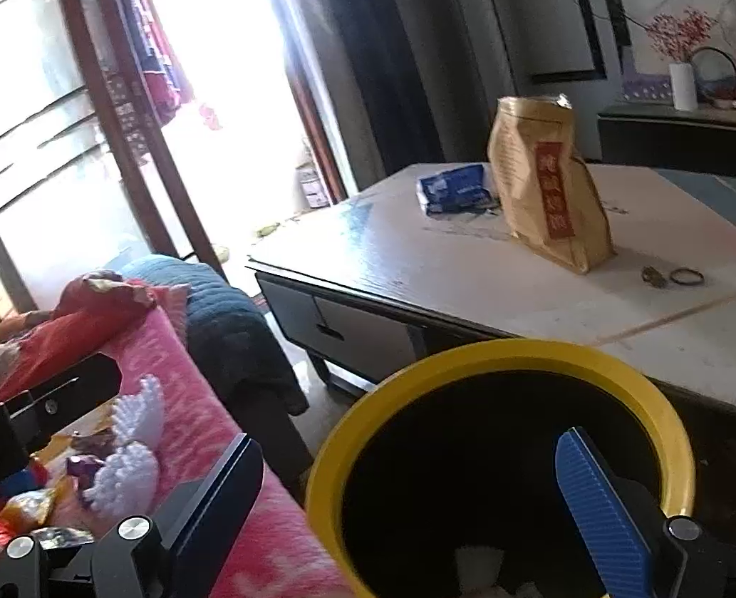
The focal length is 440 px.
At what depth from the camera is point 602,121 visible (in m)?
1.478

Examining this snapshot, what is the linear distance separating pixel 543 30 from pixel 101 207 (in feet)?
7.177

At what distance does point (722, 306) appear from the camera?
414mm

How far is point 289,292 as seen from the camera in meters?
1.028

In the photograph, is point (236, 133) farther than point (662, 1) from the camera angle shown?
Yes

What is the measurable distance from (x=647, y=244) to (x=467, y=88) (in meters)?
1.670

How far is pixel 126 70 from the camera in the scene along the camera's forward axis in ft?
4.640

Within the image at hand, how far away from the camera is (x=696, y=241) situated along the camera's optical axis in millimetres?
547

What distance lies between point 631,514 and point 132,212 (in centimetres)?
188.4

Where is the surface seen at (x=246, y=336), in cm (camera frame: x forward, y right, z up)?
(81.0, -23.0, -6.8)

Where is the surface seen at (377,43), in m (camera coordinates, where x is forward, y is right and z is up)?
(1.716, 0.020, 1.133)

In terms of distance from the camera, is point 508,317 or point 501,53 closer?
point 508,317

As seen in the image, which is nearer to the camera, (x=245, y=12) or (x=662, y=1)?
(x=662, y=1)

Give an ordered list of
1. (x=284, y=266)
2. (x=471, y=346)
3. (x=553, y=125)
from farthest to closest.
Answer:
(x=284, y=266)
(x=553, y=125)
(x=471, y=346)

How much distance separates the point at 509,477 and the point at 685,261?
413 mm

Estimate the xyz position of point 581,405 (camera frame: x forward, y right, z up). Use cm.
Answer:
(32.9, 17.8, -8.7)

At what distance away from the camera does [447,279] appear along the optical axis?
697mm

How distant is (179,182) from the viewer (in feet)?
5.510

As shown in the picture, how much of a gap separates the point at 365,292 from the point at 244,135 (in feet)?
7.052

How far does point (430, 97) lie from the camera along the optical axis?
6.424 ft

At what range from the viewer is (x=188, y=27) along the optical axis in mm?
1974

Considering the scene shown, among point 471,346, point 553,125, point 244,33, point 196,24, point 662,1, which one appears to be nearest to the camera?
point 471,346

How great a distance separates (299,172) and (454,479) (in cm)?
287.2
